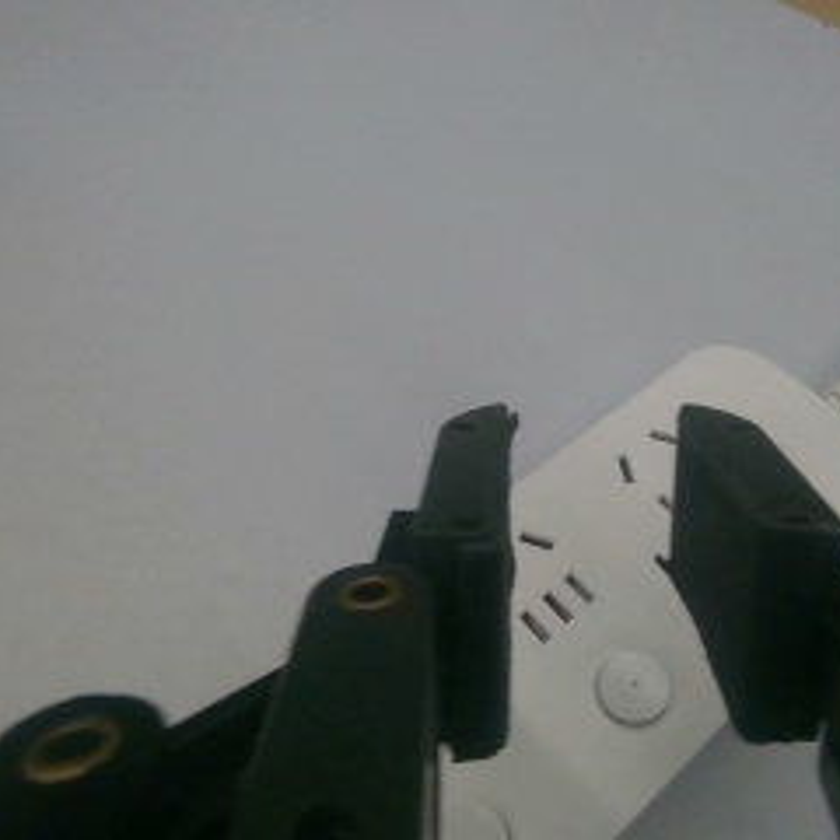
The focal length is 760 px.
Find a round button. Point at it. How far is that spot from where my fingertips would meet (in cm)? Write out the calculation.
Where the fingertips would meet: at (570, 464), depth ~ 11.2 cm
Round button: at (631, 687), depth ~ 14.8 cm
Ahead = object depth - fingertip depth = 14.8 - 11.2 = 3.6 cm
Right of the fingertips ~ 1.5 cm
Down from the fingertips ~ 4.6 cm
Total distance = sqrt(ahead**2 + right**2 + down**2) = sqrt(3.6**2 + 1.5**2 + 4.6**2) = 6.0 cm
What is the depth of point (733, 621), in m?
0.084
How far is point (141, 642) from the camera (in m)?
0.185
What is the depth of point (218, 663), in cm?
18.2
